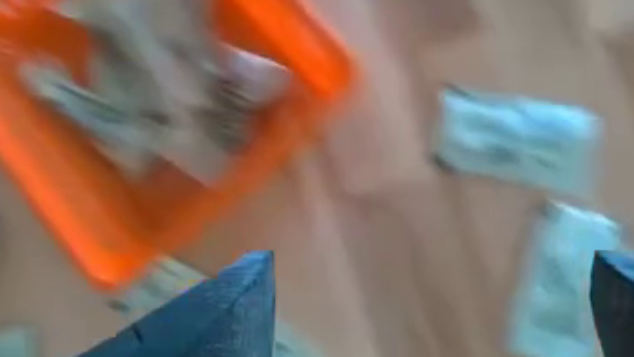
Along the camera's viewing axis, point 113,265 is 20.5 centimetres out.
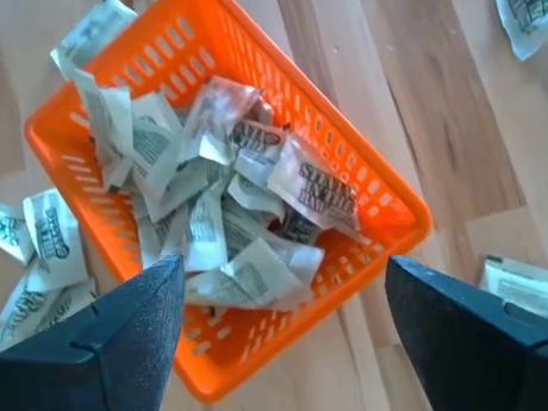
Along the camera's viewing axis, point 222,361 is 16.5 centimetres out.
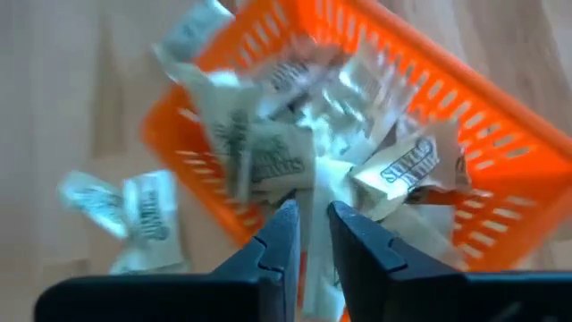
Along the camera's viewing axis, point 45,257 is 21.1 centimetres out.
